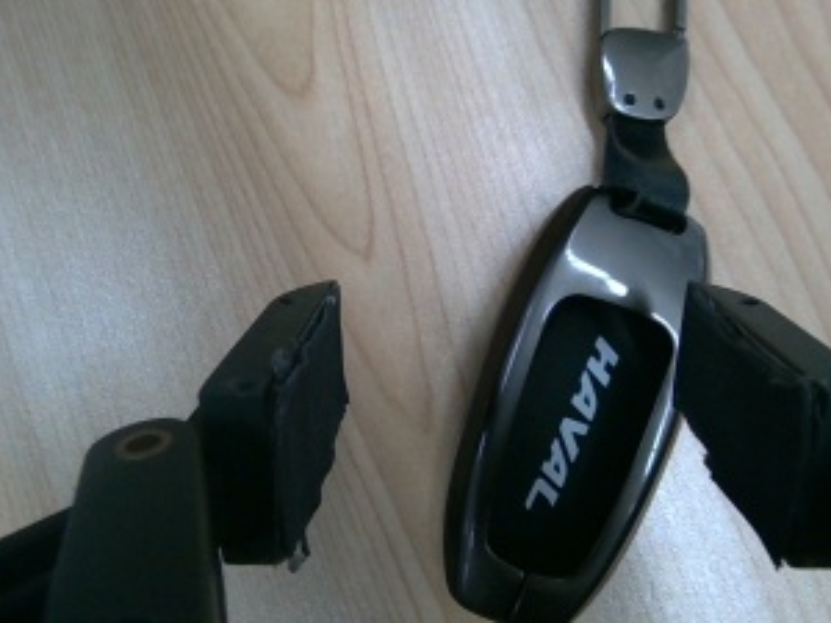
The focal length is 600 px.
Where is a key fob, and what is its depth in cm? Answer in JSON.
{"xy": [572, 416], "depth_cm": 12.3}
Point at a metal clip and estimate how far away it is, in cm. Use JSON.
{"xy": [644, 53], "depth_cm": 13.1}
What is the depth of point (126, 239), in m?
0.131
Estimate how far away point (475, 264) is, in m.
0.134
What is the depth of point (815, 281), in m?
0.138
